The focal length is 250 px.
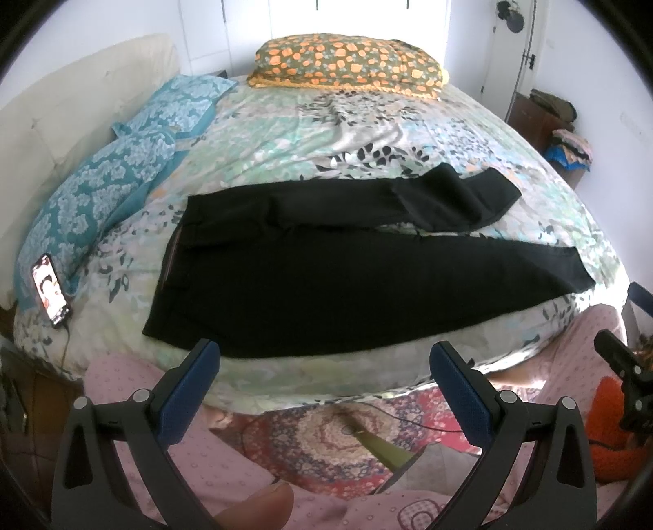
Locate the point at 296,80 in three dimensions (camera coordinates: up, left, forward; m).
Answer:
(0.920, 0.129, 0.959)

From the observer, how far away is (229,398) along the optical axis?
33.3 centimetres

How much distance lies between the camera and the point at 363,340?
12.84 inches

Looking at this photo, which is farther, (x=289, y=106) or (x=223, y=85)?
(x=223, y=85)

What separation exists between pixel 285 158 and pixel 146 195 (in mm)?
404

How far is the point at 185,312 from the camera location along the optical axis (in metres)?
0.346

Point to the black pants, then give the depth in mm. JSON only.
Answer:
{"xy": [327, 285], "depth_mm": 371}

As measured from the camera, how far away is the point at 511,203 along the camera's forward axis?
0.510m

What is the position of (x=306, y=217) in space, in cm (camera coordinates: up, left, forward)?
(9.3, 3.0, 43.8)

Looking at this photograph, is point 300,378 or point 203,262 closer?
point 300,378

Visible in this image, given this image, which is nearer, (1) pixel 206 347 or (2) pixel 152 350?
(1) pixel 206 347

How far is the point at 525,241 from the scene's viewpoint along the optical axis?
432mm

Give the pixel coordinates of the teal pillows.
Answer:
(101, 196)

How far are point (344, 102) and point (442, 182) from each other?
2.156 ft

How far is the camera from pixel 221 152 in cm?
65.8

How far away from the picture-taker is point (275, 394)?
1.010 feet

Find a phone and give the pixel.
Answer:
[50, 290]

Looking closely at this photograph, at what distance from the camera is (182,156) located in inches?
26.19

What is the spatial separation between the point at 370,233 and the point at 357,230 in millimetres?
23

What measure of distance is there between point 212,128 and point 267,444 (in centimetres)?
109.1
